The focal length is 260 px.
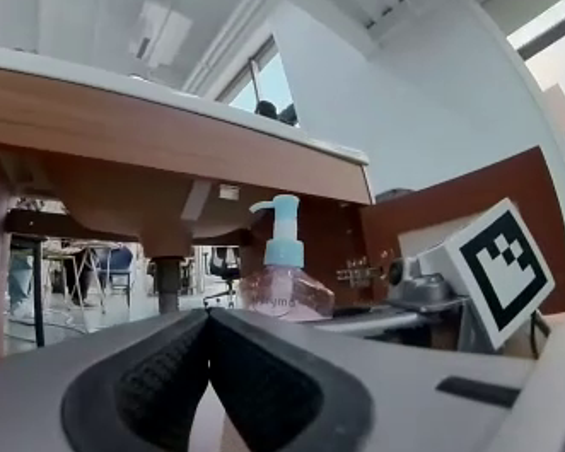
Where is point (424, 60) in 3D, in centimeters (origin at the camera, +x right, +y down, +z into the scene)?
(139.9, -142.5, 207.8)

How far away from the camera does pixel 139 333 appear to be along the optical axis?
7.6 cm

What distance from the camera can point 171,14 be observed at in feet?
11.12

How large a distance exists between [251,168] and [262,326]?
7.95 inches

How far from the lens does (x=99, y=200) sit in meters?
0.26

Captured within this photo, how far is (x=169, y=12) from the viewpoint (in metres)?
3.35

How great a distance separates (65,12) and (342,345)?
652.7 cm

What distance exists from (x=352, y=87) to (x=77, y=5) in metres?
5.38

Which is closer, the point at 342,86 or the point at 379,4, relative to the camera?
the point at 379,4

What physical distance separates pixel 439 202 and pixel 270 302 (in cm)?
29.5

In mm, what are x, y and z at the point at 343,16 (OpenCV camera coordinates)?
(657, -1770, 1876)

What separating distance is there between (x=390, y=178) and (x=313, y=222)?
2145 millimetres

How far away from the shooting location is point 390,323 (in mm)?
154

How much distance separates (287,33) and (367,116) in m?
1.99

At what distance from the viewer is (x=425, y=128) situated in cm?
215.8

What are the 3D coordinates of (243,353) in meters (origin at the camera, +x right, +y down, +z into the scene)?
(-0.012, 0.046, 0.089)

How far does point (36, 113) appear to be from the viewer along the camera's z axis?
0.12m

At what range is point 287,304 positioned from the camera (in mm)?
177

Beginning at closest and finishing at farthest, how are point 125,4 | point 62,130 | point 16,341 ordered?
point 62,130, point 16,341, point 125,4

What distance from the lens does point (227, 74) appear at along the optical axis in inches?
182.94

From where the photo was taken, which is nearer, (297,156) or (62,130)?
(62,130)

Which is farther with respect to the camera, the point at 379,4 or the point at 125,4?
the point at 125,4

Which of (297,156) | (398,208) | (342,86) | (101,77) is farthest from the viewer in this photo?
(342,86)
